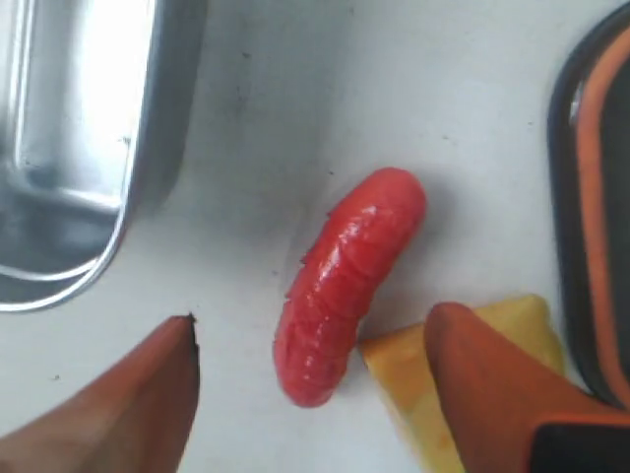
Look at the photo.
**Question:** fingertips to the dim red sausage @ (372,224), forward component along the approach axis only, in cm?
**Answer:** Looks like 4.3 centimeters.

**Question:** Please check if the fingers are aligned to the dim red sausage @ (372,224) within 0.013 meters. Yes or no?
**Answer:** no

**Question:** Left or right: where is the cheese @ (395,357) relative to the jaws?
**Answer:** Right, judging by the image.

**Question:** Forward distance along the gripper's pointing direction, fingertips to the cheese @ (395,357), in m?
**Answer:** The cheese @ (395,357) is 0.039 meters ahead.

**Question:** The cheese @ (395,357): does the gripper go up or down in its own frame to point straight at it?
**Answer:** Move down.

